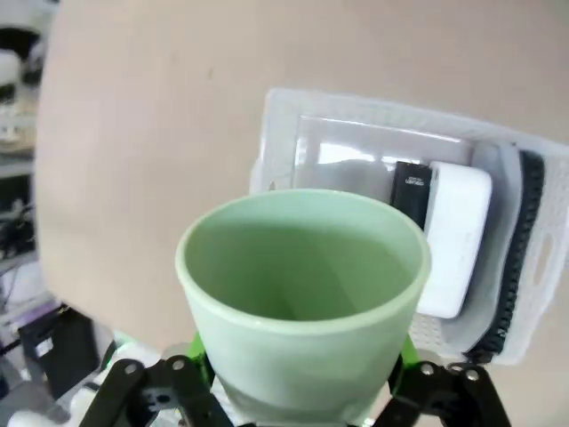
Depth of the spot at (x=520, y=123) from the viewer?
Approximately 23.5 cm.
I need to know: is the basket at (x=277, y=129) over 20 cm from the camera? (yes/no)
yes
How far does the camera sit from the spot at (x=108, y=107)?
It's roughly 42.5 cm from the lens.
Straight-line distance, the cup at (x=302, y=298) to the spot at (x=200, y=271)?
Looks like 5.4 cm.
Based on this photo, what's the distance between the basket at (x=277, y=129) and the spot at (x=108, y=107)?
28.4 cm
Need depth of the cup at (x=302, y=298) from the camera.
It's about 14.1 cm away.
